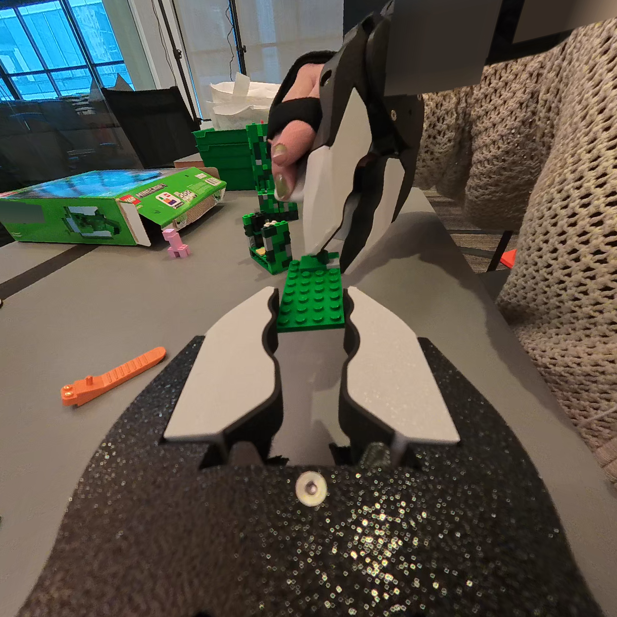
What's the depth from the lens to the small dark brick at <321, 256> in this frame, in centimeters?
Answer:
About 15.3 cm from the camera.
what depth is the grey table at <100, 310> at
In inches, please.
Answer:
Looks like 11.4 in.
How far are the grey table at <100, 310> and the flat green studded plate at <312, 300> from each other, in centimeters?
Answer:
Roughly 28.4 cm in a straight line.
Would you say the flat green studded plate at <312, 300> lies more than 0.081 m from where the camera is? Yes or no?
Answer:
Yes
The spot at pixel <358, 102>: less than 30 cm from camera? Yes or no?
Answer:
Yes
